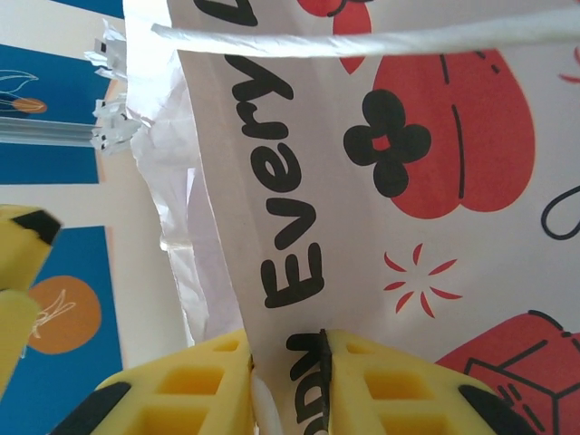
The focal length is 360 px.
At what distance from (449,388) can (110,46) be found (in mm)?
420

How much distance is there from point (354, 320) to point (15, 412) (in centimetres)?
86.2

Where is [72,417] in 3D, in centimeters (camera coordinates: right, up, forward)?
(-3.3, -3.0, 5.4)

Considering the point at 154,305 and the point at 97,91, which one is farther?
the point at 154,305

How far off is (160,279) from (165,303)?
0.060 meters

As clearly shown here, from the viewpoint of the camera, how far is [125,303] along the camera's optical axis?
2.755 feet

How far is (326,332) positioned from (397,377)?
2.0cm

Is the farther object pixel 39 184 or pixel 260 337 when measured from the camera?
pixel 39 184

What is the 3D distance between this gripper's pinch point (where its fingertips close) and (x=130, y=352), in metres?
0.856

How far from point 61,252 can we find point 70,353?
0.220 meters

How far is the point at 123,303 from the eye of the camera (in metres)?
0.837

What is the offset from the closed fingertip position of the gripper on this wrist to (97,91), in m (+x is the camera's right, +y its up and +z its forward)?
(-0.407, 0.300, 0.656)

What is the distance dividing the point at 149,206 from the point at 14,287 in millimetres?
775

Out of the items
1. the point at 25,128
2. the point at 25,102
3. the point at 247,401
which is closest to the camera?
the point at 247,401

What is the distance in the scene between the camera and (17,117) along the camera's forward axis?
2.542ft

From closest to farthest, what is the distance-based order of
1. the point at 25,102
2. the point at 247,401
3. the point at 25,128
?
the point at 247,401, the point at 25,102, the point at 25,128

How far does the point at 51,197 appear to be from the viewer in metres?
0.809

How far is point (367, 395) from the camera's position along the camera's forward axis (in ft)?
0.197

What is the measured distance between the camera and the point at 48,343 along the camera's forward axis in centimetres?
73.0

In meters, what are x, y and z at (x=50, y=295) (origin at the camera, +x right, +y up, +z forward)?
(-0.509, -0.168, 0.755)

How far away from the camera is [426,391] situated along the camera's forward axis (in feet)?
0.206

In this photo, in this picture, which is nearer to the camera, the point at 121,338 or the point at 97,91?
the point at 97,91

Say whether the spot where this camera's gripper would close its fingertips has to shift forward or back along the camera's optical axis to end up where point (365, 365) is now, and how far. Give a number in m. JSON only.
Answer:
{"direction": "back", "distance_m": 0.024}

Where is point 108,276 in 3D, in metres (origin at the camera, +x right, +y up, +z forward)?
(-0.423, -0.140, 0.833)

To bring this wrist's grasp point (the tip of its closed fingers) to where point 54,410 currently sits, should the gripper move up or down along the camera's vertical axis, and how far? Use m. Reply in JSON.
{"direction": "down", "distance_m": 0.354}

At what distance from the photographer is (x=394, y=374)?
7.0 cm

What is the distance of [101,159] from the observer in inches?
35.45
